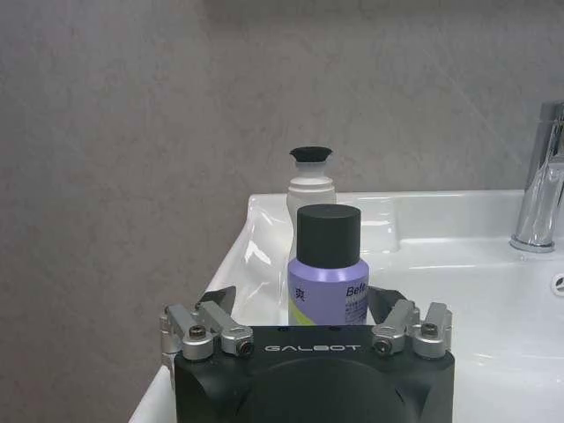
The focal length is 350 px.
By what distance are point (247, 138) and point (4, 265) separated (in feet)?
1.526

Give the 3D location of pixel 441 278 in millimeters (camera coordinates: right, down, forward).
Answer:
(194, 75, 420)

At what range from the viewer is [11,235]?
1.839 ft

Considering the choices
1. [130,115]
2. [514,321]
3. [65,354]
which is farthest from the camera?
[65,354]

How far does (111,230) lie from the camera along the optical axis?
0.553 meters

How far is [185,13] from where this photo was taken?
1.539ft

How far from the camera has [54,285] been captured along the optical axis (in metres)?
0.582

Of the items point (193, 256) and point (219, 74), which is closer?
point (219, 74)

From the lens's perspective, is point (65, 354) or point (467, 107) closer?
point (467, 107)

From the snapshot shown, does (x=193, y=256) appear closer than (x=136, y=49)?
No

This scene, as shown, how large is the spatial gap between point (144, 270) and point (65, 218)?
149 millimetres

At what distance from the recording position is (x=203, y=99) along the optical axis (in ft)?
1.631

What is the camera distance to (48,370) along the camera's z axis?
0.625m

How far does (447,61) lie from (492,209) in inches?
8.66

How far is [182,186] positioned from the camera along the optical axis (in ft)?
1.741

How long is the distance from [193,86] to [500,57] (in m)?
0.431

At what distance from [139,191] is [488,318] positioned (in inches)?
20.58

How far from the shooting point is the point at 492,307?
0.435 m

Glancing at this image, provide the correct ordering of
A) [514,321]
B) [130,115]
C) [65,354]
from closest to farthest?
[514,321] → [130,115] → [65,354]

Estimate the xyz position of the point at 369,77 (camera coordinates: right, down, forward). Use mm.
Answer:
(121, -195, 481)

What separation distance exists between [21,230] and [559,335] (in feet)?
2.623

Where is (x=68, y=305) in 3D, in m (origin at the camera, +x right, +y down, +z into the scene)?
(-0.372, 0.154, 0.591)

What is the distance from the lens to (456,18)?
0.460 metres
